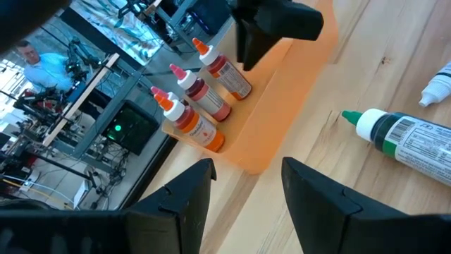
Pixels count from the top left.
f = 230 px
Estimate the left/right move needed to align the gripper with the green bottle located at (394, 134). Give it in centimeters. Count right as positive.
+11.2
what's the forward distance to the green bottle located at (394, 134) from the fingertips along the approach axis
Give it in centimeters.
5.7
